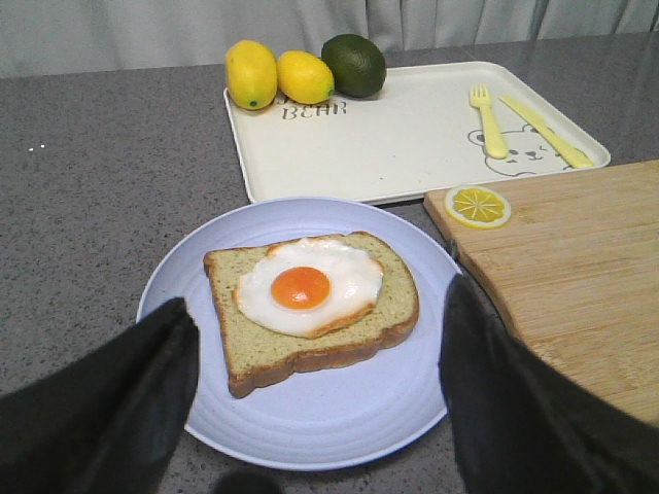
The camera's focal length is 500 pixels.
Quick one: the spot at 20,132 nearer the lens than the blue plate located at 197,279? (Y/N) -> N
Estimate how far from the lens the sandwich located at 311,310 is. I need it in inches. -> ~13.0 inches
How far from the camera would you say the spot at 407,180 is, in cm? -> ~49.9 centimeters
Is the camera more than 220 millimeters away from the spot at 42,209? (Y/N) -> Y
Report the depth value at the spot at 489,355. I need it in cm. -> ~9.1 centimeters
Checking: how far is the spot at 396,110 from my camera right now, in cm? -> ~60.9 centimeters
